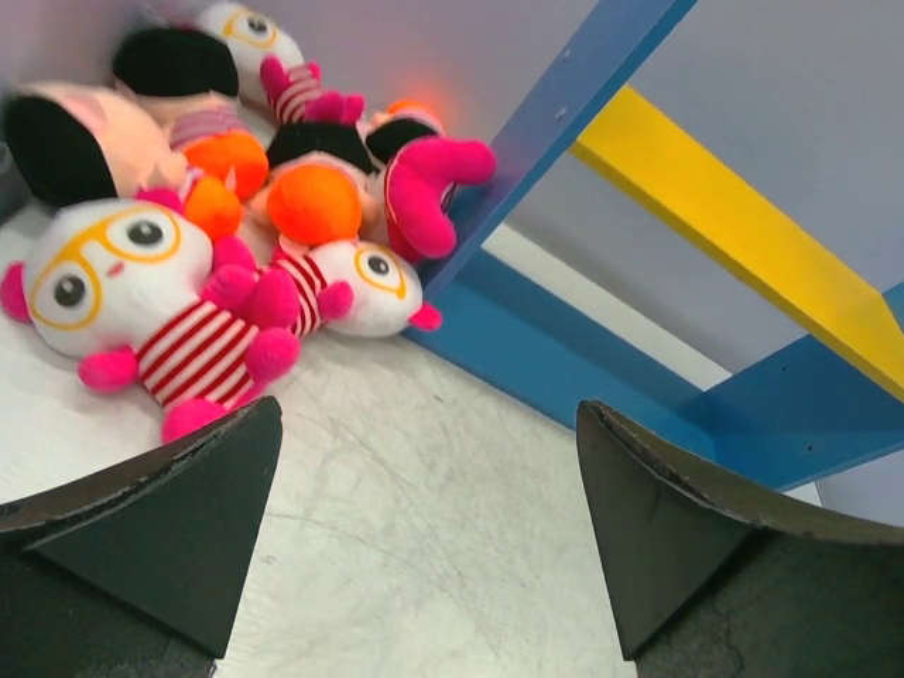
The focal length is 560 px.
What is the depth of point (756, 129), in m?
0.696
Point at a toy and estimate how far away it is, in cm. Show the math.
Pixel: (117, 288)
Endpoints: (46, 230), (264, 386)
Apparent span = sqrt((264 - 46)^2 + (386 - 230)^2) = 268 px
True span: about 17.7 cm
Distance = focal length * true span / apparent span = 560 * 17.7 / 268 = 37.0 cm
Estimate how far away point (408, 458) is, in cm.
51.2
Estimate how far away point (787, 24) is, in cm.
60.9
